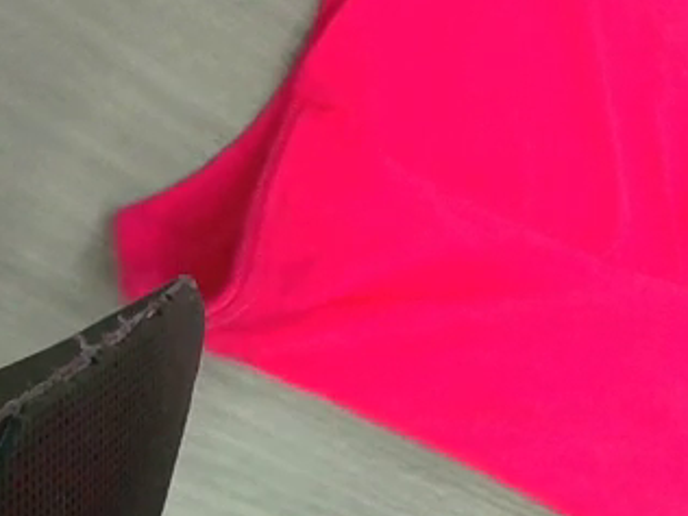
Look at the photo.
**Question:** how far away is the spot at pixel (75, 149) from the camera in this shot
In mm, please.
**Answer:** 256mm

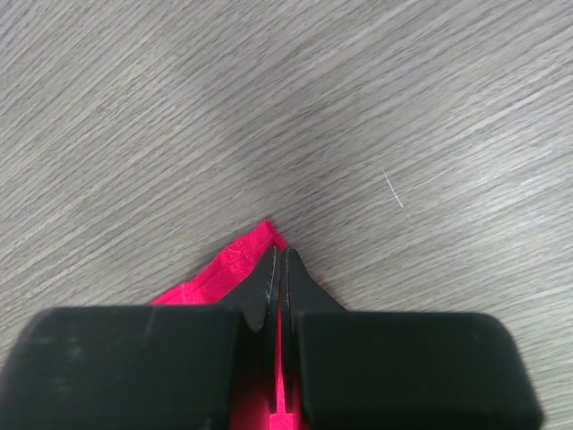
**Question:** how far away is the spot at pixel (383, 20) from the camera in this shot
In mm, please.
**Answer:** 123mm

